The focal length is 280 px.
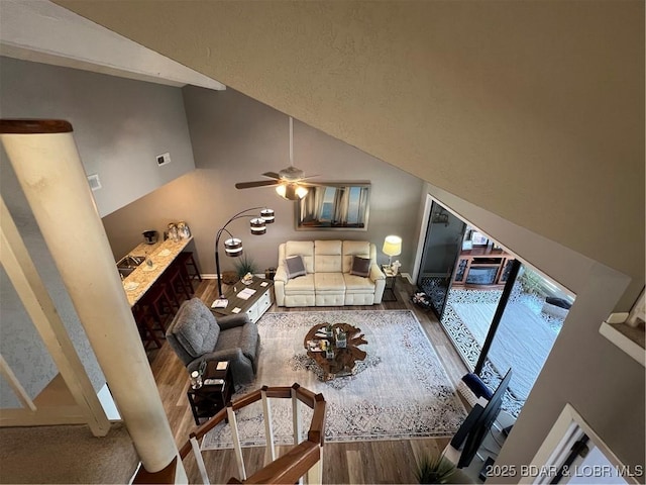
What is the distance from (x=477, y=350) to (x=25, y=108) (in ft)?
17.9

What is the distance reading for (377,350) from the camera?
13.7 feet

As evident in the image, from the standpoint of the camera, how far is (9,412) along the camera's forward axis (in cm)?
107

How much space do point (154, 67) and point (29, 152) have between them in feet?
8.93

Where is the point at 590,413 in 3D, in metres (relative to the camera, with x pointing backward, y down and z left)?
(-1.42, 0.87, -1.37)

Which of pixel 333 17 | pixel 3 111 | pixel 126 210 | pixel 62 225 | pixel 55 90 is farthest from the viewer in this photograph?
pixel 126 210

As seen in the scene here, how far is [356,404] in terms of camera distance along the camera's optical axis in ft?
11.1

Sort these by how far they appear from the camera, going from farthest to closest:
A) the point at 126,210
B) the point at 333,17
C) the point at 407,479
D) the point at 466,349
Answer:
the point at 126,210
the point at 466,349
the point at 407,479
the point at 333,17

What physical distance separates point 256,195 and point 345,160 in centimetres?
176

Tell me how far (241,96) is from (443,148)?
458 centimetres

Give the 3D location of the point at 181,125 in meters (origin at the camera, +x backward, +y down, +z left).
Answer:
(-4.41, -1.85, 2.25)

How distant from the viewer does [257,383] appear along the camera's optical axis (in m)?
3.64

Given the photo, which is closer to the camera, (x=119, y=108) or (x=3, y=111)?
(x=3, y=111)

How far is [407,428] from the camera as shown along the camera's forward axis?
316cm

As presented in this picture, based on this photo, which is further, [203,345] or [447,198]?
[447,198]

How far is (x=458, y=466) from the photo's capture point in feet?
8.39

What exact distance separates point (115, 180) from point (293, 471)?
3.24 meters

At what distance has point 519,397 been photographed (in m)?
3.37

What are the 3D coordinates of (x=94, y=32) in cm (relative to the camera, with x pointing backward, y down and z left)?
(-199, -150, 164)

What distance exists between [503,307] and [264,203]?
405 cm

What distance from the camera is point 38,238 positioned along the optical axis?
1.43 metres

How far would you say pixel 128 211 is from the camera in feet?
16.7
